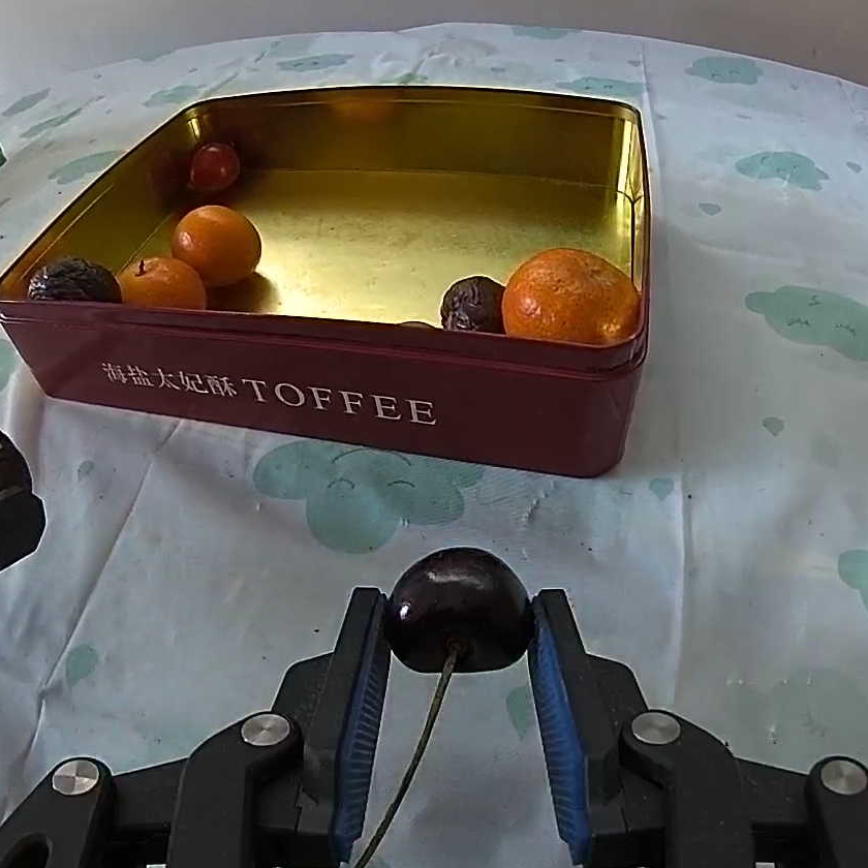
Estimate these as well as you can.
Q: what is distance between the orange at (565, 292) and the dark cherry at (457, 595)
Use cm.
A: Roughly 9.8 cm.
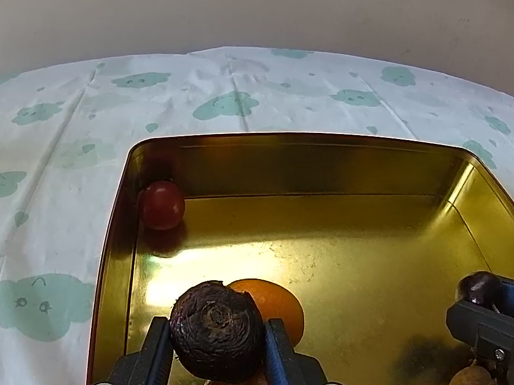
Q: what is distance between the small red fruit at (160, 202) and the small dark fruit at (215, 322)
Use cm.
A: Roughly 9.9 cm.
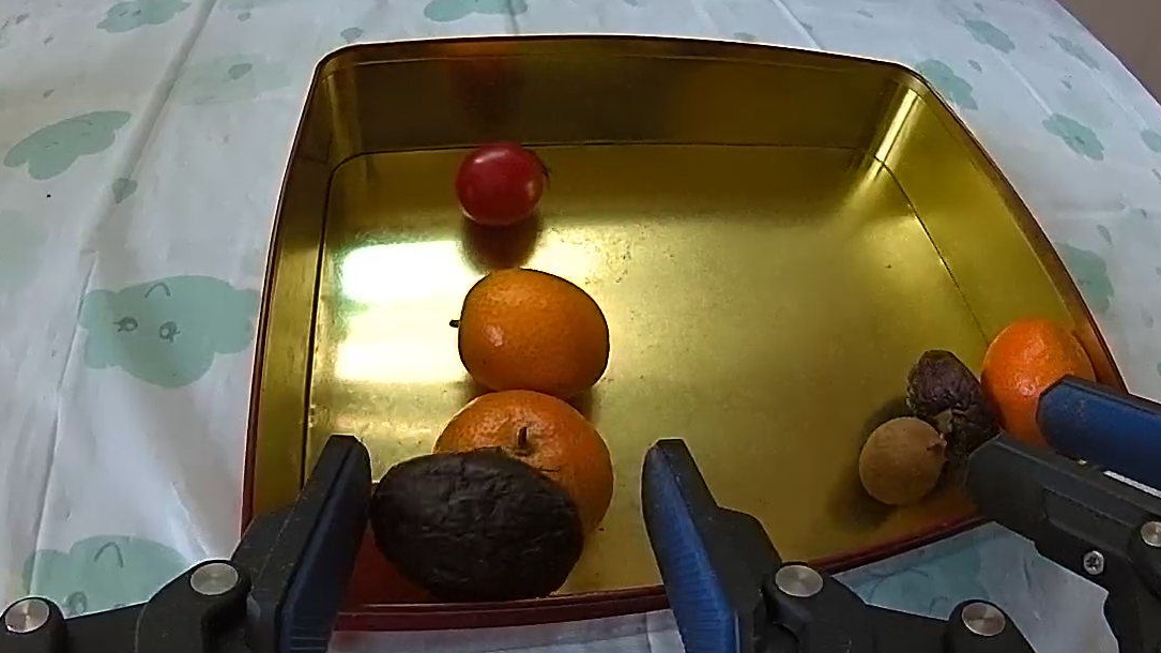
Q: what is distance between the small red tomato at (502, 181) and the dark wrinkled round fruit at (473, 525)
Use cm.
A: Roughly 12.6 cm.
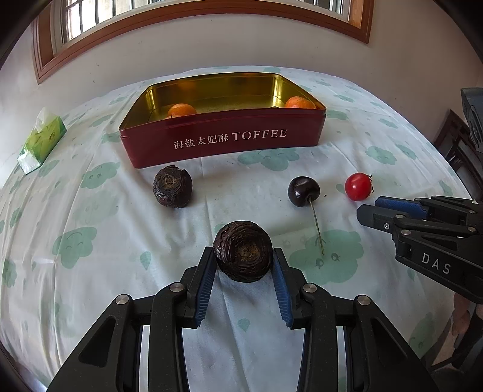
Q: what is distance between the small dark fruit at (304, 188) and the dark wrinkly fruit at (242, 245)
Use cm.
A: Roughly 7.3 cm.
